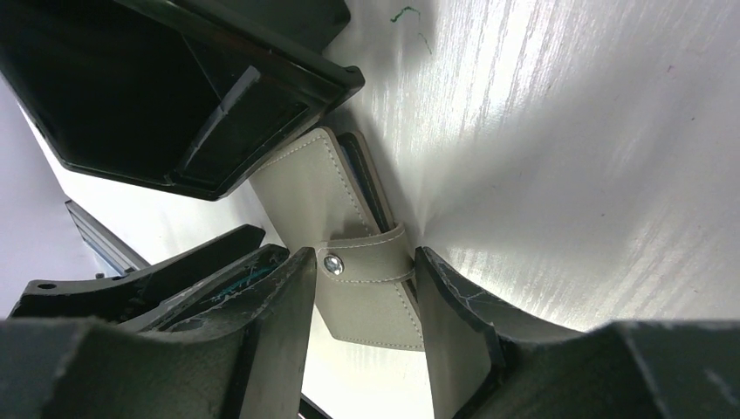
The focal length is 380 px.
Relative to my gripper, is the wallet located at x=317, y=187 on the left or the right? left
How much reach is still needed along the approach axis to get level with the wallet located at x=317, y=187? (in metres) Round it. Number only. 0.03
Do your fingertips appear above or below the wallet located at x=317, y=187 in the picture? below
